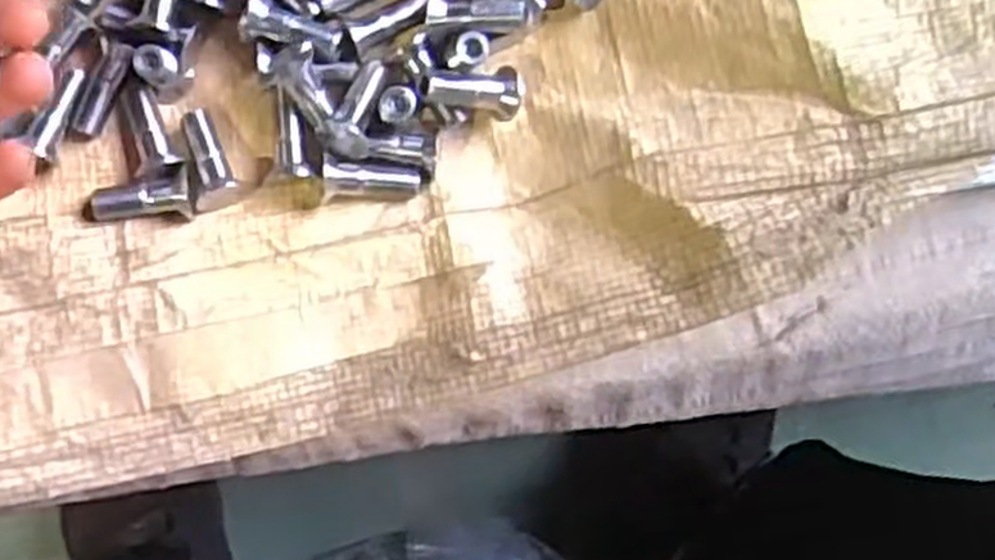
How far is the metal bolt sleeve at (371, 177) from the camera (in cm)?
36.1
